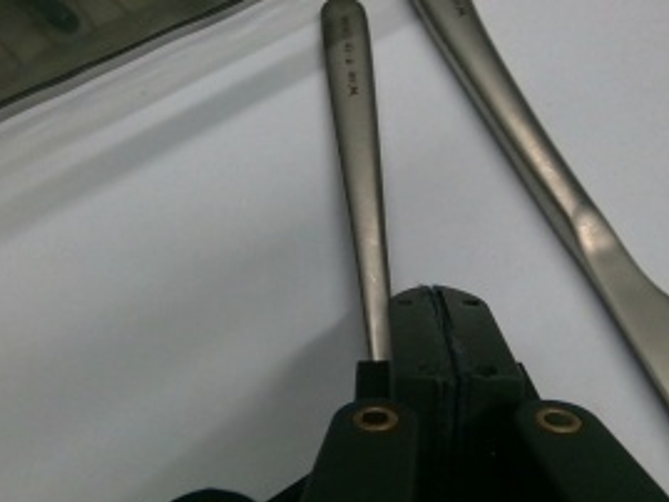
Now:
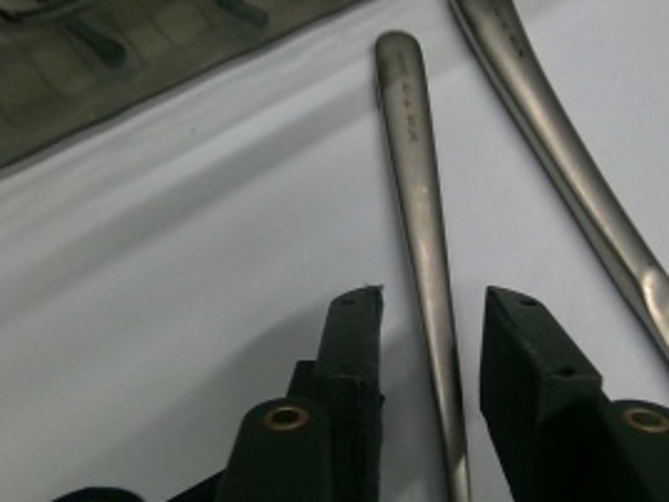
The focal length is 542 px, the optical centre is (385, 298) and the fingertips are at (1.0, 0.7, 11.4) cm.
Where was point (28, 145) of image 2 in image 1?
out of view
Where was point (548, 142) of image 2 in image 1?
[486, 92]
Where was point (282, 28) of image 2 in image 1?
out of view
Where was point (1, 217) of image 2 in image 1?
out of view
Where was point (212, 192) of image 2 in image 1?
[160, 146]
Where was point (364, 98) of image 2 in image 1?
[310, 59]
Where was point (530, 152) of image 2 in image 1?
[470, 103]
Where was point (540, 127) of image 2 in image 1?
[479, 78]
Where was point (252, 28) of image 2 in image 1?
out of view
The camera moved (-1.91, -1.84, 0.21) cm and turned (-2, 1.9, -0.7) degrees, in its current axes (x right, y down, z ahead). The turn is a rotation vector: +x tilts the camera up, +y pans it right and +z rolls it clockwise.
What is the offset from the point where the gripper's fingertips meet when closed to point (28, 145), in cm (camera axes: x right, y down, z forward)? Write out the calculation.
Match in image 1: out of view, so can't triangulate
Depth: about 12.7 cm
Right of the camera = (x - centre x) * depth / focal length = (28 - 385) * 12.7 / 542 = -8.4 cm
Down from the camera = (y - centre y) * depth / focal length = (145 - 298) * 12.7 / 542 = -3.6 cm
From the fingertips = (right, down, depth) - fingertips = (-8.4, -3.6, 12.7) - (1.0, 0.7, 11.4) = (-9.4, -4.3, 1.3) cm
Is that point where the fingertips would close? no
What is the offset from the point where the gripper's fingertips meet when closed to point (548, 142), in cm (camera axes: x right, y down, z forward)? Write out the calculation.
Match in image 1: (486, 92)
Lens distortion: small
Corrected for the turn = (486, 92) rotated by (2, -1.9, 0.7) degrees = (471, 72)
Disparity in x = 471 - 548 = -77 px
Pixels from centre = 471 - 385 = 86 px
Depth = (focal length * move right - pixels from centre * move ahead) / disparity = (542 * (-1.91) - 86 * 0.21) / (-77) = (-1035.22 - 18.06) / (-77) = -1053.28 / (-77) = 13.7 cm
Right of the camera = (x - centre x) * depth / focal length = (548 - 385) * 13.7 / 542 = 4.1 cm
Down from the camera = (y - centre y) * depth / focal length = (142 - 298) * 13.7 / 542 = -3.9 cm
From the fingertips = (right, down, depth) - fingertips = (4.1, -3.9, 13.7) - (1.0, 0.7, 11.4) = (3.1, -4.6, 2.3) cm
Is that point where the fingertips would close? no
